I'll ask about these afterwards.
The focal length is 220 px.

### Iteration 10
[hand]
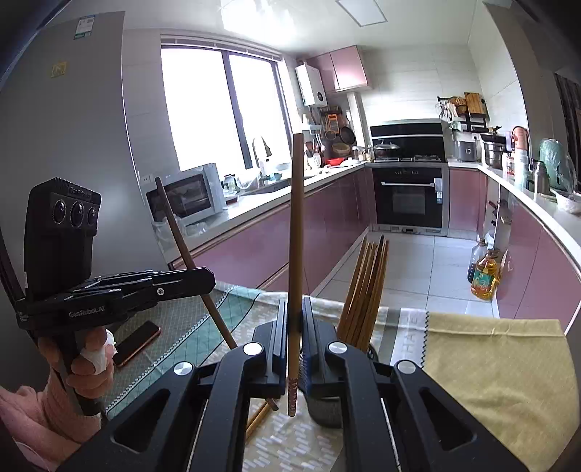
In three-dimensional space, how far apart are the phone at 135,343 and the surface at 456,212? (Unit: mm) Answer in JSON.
{"estimate_mm": 2521}

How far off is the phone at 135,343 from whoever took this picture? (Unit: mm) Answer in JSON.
{"estimate_mm": 385}

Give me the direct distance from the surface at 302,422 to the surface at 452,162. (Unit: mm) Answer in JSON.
{"estimate_mm": 2395}


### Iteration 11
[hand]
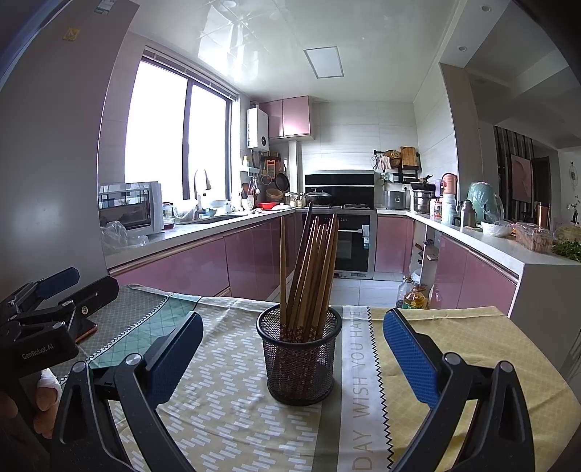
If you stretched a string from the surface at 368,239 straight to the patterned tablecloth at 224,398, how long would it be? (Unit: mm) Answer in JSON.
{"estimate_mm": 2289}


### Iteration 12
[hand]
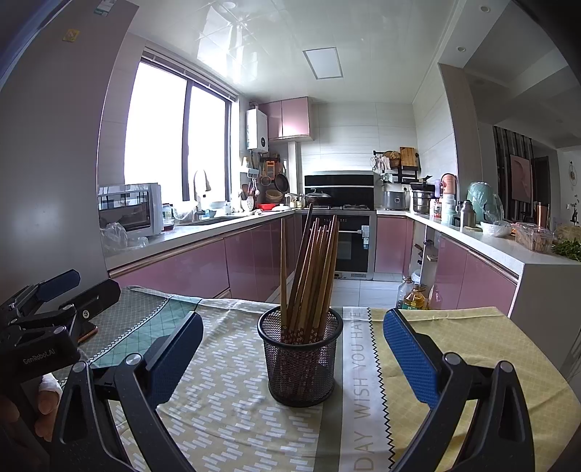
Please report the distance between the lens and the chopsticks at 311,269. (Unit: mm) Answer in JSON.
{"estimate_mm": 267}

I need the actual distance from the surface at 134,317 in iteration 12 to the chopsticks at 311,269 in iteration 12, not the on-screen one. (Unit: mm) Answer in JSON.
{"estimate_mm": 394}

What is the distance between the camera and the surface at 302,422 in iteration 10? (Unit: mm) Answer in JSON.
{"estimate_mm": 222}

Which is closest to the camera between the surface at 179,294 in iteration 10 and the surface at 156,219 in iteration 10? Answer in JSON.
{"estimate": "surface at 179,294 in iteration 10"}

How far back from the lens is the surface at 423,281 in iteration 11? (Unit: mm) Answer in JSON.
{"estimate_mm": 1539}

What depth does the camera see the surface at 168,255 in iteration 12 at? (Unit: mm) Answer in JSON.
{"estimate_mm": 817}

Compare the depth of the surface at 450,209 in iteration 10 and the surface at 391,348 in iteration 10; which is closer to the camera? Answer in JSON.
{"estimate": "surface at 391,348 in iteration 10"}

